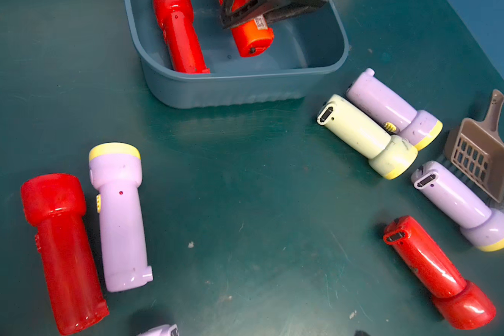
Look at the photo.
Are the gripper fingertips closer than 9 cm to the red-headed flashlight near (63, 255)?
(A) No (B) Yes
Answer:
(A) No
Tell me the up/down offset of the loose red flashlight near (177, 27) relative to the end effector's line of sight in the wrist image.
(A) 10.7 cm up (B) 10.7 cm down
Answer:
(A) 10.7 cm up
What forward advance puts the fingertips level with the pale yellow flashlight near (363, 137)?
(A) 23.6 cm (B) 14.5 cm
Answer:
(A) 23.6 cm
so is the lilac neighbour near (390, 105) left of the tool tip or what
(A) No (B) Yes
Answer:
(A) No
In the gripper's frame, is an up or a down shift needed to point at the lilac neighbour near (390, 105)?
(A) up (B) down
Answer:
(A) up
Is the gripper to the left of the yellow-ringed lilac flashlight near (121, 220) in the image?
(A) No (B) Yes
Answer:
(A) No
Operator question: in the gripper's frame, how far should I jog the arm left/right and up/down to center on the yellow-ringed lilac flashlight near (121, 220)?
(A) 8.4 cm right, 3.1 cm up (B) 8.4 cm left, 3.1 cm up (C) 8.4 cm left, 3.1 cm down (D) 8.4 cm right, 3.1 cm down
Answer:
(C) 8.4 cm left, 3.1 cm down
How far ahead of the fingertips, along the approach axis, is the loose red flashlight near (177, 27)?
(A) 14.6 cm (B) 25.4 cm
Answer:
(B) 25.4 cm
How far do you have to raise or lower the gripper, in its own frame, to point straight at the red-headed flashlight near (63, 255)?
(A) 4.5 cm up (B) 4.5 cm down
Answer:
(B) 4.5 cm down
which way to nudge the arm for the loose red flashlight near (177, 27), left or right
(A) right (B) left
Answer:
(B) left
